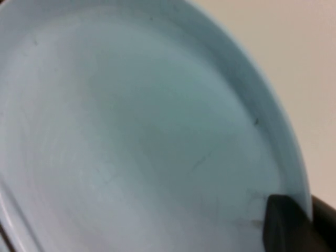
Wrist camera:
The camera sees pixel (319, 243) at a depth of 83 mm.
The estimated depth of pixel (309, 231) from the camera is 88 mm.
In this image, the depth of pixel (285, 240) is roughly 86 mm.
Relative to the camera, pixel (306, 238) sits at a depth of 85 mm.
